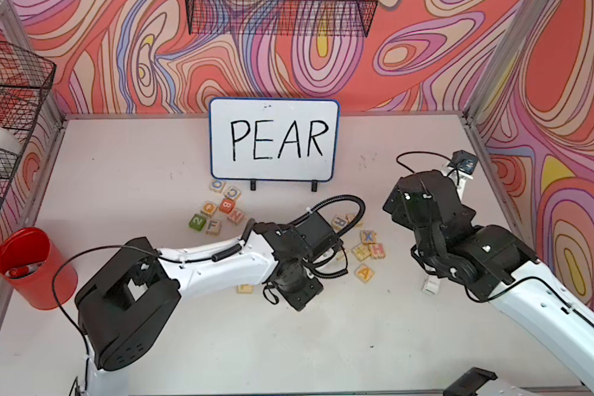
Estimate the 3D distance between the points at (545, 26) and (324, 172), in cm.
59.0
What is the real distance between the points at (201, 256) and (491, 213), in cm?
81.9
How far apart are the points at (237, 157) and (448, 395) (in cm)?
62.2
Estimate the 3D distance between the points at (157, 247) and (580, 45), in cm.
90.6
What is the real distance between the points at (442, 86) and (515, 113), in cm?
19.8
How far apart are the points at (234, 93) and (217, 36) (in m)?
0.183
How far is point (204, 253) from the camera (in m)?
0.544
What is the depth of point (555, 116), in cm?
93.1
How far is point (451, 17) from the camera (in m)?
1.046
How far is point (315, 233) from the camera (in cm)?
69.3
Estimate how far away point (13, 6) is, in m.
0.988
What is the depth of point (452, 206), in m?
0.558
